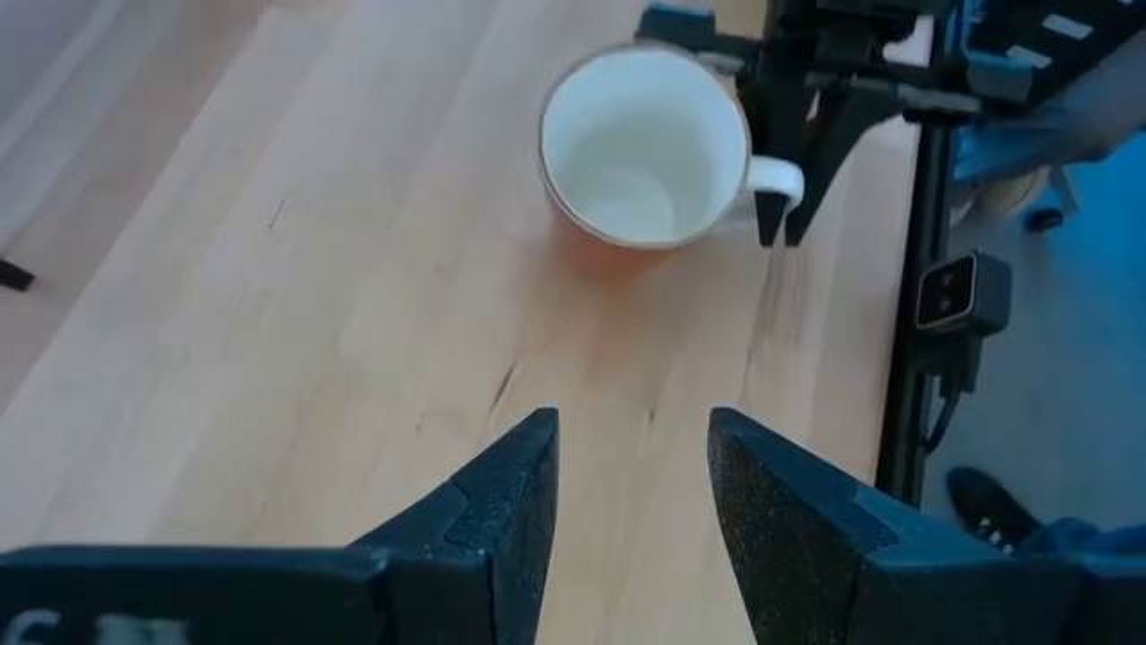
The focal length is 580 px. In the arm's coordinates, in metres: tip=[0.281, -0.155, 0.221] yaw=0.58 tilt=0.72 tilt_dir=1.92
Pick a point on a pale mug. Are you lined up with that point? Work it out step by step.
Pale mug: pixel (650, 167)
Going straight down, the gripper lands at: (517, 503)
Offset right in the image ~ 0.048 m
Offset up in the image ~ 0.149 m
Image right, in the arm's axes = (cos(yaw), sin(yaw)) = (cos(0.58), sin(0.58)) = (0.836, 0.548)
Image up, in the arm's axes = (-sin(yaw), cos(yaw)) = (-0.548, 0.836)
Move = offset right * image right + offset up * image up = 0.048 * (0.836, 0.548) + 0.149 * (-0.548, 0.836) = (-0.042, 0.151) m
New position = tip + move = (0.281, -0.155) + (-0.042, 0.151) = (0.239, -0.004) m
Length of the move = sqrt((-0.042)**2 + 0.151**2) = 0.157 m
Lined up (within 0.02 m)? 0.157 >= 0.02, so no
